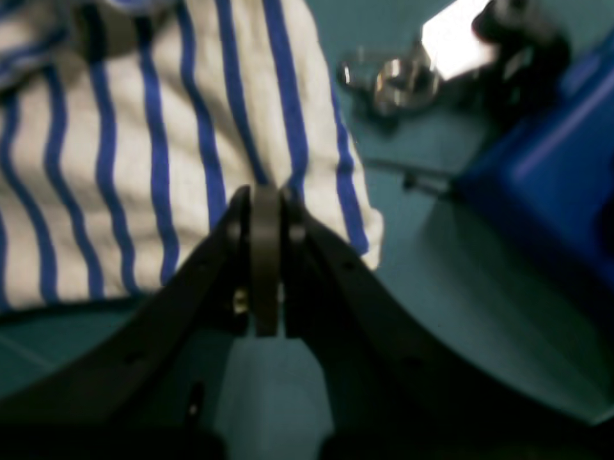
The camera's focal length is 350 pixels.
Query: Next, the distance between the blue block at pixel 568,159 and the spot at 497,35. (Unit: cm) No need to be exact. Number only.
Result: 5
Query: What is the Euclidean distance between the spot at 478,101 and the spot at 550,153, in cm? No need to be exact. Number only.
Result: 5
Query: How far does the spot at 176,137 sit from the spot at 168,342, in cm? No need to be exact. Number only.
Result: 10
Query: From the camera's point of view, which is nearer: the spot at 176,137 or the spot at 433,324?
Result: spot at 176,137
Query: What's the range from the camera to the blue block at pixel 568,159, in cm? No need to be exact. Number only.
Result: 13
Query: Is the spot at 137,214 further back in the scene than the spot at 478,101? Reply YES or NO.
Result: NO
